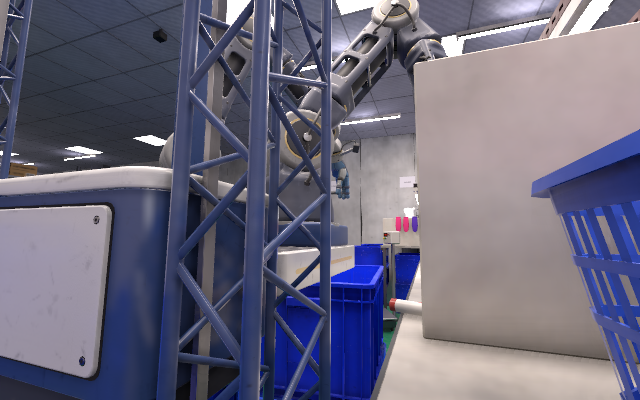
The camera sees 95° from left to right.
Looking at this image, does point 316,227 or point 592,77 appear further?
point 316,227

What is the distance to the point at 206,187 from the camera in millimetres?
196

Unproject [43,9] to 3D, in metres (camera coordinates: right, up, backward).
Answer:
(-2.494, 1.718, -2.639)

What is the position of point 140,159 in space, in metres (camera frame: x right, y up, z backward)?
(-4.851, 1.095, -7.908)

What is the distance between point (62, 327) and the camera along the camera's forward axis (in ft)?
0.573

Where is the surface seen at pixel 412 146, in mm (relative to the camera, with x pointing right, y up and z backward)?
(1808, 1046, -5719)

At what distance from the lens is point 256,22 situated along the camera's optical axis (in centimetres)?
16.2

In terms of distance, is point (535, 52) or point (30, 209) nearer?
point (30, 209)

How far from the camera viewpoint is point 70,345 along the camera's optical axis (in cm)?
17.1

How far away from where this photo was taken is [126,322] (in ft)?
0.543

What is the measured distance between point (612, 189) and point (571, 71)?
22.3 cm

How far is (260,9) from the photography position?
162 mm

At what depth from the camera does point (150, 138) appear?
6147 millimetres

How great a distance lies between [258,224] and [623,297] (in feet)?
0.579

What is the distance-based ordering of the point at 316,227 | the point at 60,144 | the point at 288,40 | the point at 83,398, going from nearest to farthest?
the point at 83,398 < the point at 316,227 < the point at 288,40 < the point at 60,144

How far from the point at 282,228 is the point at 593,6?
2.547 feet

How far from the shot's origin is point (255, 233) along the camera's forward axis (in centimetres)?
14.8

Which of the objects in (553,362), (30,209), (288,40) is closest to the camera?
(30,209)

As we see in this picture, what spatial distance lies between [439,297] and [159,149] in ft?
25.743

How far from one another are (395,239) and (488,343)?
2.498 m

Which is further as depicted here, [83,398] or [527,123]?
[527,123]

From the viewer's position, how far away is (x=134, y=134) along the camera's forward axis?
19.437 feet

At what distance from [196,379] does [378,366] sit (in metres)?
0.989
